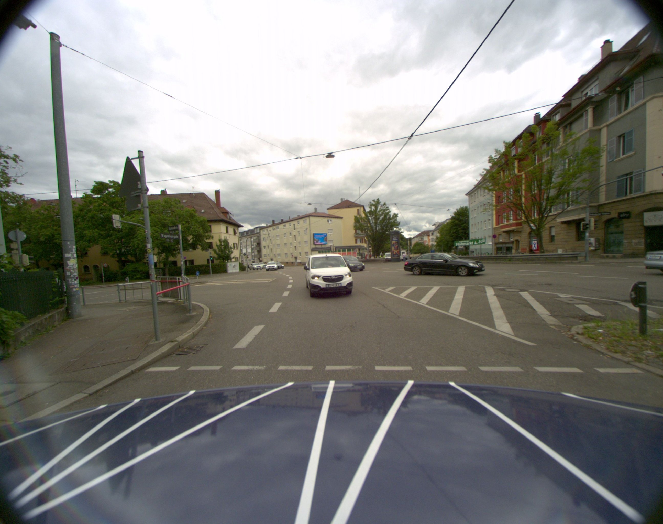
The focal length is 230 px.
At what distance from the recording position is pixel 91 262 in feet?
131

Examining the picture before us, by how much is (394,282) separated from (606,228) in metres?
21.8

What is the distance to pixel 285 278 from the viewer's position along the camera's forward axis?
67.1 feet

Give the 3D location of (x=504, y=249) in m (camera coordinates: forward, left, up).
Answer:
(38.95, -28.71, 2.48)

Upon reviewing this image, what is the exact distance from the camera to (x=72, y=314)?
7.67 meters

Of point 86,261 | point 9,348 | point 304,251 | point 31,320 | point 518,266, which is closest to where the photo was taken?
point 9,348

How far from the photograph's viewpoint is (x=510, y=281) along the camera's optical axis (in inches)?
456

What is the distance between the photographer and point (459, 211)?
61355mm

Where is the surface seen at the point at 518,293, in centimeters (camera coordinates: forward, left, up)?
(867, -691, -109)

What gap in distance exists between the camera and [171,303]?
1061 centimetres

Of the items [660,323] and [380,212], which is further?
[380,212]

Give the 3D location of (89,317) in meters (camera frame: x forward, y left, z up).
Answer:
(8.70, 9.10, -1.98)

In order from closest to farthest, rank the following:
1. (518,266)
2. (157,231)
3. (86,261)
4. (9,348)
1. (9,348)
2. (518,266)
3. (157,231)
4. (86,261)

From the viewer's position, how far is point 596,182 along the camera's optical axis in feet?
67.4

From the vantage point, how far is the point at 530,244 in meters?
31.7

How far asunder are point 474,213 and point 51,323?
62101mm

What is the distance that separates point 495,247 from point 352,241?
33.2 metres

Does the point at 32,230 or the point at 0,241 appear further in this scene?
the point at 32,230

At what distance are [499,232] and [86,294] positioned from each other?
55.0 metres

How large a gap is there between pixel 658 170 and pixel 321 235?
5126 centimetres

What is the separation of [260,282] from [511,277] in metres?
16.7

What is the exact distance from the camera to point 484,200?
4638cm

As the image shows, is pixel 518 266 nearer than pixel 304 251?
Yes
